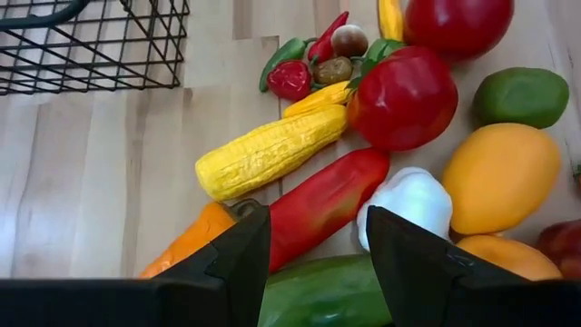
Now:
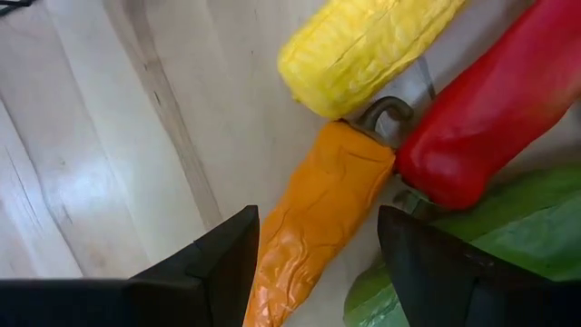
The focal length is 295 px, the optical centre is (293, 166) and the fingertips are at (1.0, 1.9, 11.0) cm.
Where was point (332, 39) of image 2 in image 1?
[221, 160]
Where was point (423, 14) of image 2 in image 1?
[267, 162]
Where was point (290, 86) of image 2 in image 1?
[197, 176]
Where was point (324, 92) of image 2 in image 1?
[210, 183]
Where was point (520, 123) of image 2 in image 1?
[302, 227]
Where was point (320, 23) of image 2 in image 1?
[219, 151]
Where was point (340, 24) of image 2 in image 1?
[227, 154]
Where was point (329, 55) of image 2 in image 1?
[217, 167]
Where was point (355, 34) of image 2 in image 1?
[232, 160]
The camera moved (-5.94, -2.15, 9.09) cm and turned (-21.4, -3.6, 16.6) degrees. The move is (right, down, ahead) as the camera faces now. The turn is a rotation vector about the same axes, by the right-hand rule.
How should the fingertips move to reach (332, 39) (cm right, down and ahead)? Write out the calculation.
Same point in image 1: (221, 160)
Lens distortion: small
With the camera's turn undone = (221, 160) rotated by (21.4, 3.6, -16.6) degrees = (221, 66)
Shift in x = 221 - 332 = -111 px
Pixels from centre = 221 - 293 = -72 px
Depth = (focal length · move right - pixels from centre · move ahead) / shift = (295 · (-5.94) - (-72) · 9.09) / (-111) = (-1752.3 - (-654.48)) / (-111) = -1097.82 / (-111) = 9.9 cm
Right of the camera = (x - centre x) · depth / focal length = (332 - 293) · 9.9 / 295 = 1.3 cm
Down from the camera = (y - centre y) · depth / focal length = (39 - 166) · 9.9 / 295 = -4.3 cm
Offset = (right, down, depth) - fingertips = (1.3, -4.3, 9.9) - (1.0, 1.9, 11.0) = (0.3, -6.2, -1.1) cm
If I closed now, would that point be between the fingertips? no
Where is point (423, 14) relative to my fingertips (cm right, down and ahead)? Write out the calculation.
Same point in image 1: (267, 162)
Lens distortion: small
With the camera's turn undone = (267, 162) rotated by (21.4, 3.6, -16.6) degrees = (267, 53)
Shift in x = 267 - 423 = -156 px
Pixels from centre = 267 - 293 = -26 px
Depth = (focal length · move right - pixels from centre · move ahead) / shift = (295 · (-5.94) - (-26) · 9.09) / (-156) = (-1752.3 - (-236.34)) / (-156) = -1515.96 / (-156) = 9.7 cm
Right of the camera = (x - centre x) · depth / focal length = (423 - 293) · 9.7 / 295 = 4.3 cm
Down from the camera = (y - centre y) · depth / focal length = (14 - 166) · 9.7 / 295 = -5.0 cm
Offset = (right, down, depth) - fingertips = (4.3, -5.0, 9.7) - (1.0, 1.9, 11.0) = (3.3, -6.9, -1.3) cm
If I closed now, would that point be between the fingertips? no
